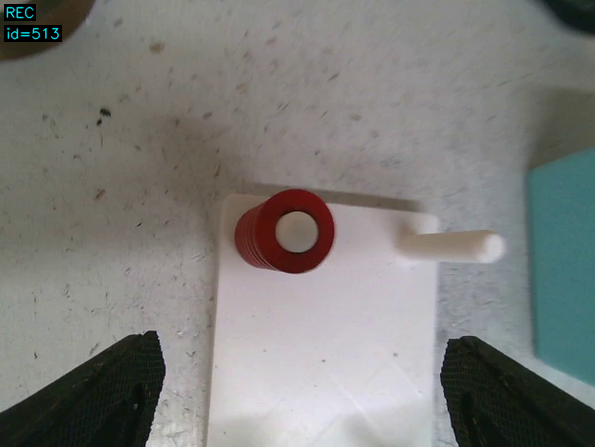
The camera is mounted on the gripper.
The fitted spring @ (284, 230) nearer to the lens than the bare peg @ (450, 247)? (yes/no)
yes
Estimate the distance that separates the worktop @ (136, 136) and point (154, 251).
approximately 6cm
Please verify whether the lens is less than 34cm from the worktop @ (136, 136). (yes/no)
yes
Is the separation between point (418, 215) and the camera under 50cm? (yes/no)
yes
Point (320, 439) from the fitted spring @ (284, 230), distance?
approximately 12cm
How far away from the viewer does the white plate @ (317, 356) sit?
approximately 18cm
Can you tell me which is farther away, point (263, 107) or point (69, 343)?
point (263, 107)
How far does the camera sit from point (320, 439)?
approximately 18cm
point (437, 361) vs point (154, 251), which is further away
point (437, 361)
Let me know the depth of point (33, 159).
approximately 17cm
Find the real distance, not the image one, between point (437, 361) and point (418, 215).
approximately 9cm
